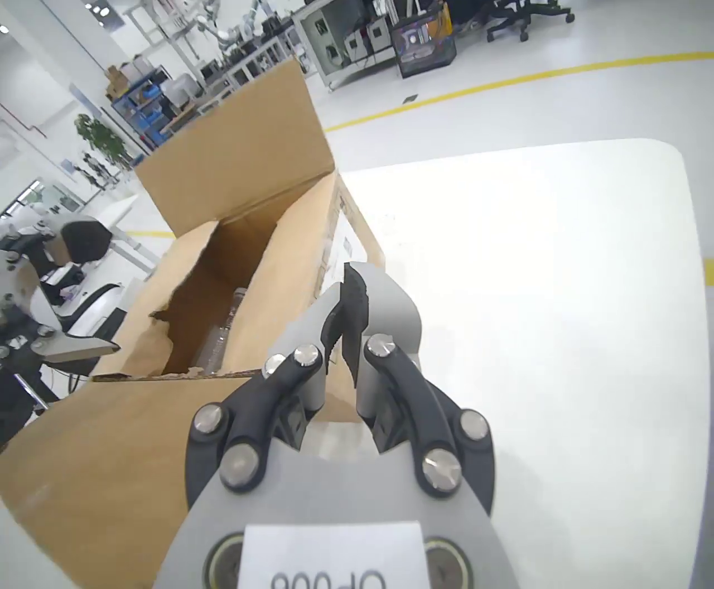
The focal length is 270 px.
closer: the surface at (498, 488) or the surface at (399, 87) = surface at (498, 488)
relative depth the surface at (123, 264) wrt the surface at (400, 28) (meters) = 0.82
extra depth of the surface at (95, 280) over the surface at (244, 130) (meters) = 2.94
sensor-to-surface at (289, 515) distance (meters) = 0.05
line length the surface at (95, 280) to the surface at (498, 488) (meters) = 4.55
the surface at (289, 515) ↔ the surface at (400, 28) distance (meters) = 3.16
